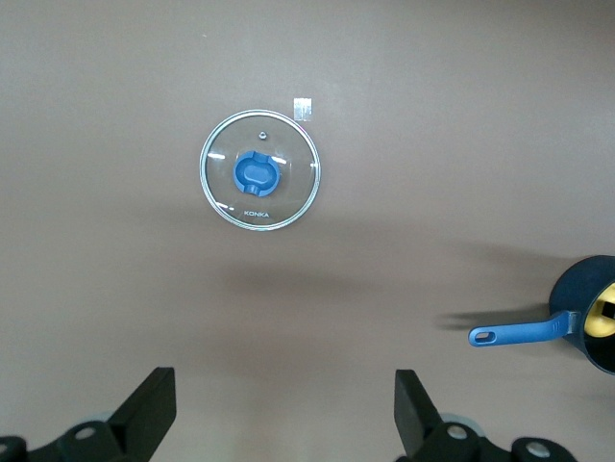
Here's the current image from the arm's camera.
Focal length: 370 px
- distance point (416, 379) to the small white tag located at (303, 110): 0.451 meters
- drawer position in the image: No drawer in this image
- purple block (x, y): Not in frame
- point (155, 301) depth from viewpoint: 0.580 meters
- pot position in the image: (577, 289)
